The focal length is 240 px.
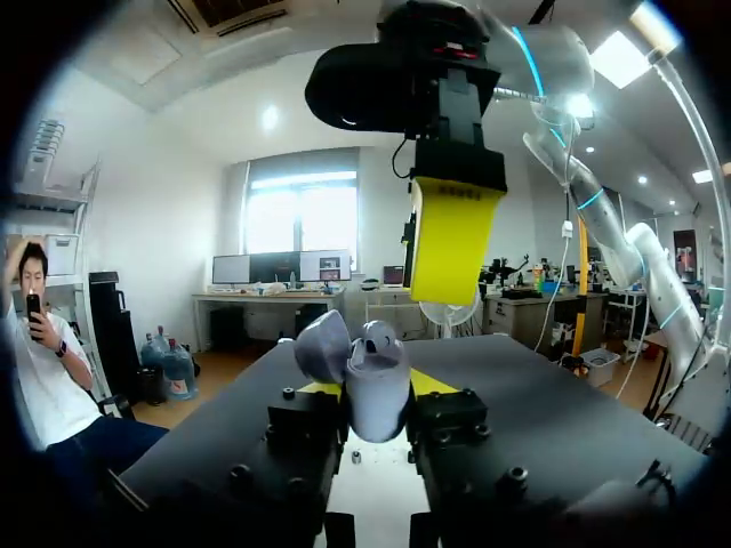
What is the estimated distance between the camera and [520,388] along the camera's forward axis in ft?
1.09

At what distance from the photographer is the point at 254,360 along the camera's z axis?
2188 millimetres

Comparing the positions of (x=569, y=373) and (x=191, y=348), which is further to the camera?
(x=191, y=348)

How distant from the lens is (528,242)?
266.2cm

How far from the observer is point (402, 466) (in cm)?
19.5

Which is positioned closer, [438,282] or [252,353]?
[438,282]

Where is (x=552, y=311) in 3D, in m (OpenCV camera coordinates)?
(1.204, 0.218, 1.316)

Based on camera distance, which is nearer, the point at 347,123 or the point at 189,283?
the point at 347,123

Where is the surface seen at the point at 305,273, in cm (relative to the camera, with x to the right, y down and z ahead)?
(-77.0, -6.4, 254.7)

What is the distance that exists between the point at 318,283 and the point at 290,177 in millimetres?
1547

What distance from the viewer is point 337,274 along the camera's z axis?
254.6 centimetres

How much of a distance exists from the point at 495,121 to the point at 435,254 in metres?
2.92

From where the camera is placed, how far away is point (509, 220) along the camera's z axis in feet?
8.81

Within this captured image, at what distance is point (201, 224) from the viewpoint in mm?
2338

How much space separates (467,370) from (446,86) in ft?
1.57

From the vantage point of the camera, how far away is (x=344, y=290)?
8.131 ft

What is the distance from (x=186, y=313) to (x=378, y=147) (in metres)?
3.09
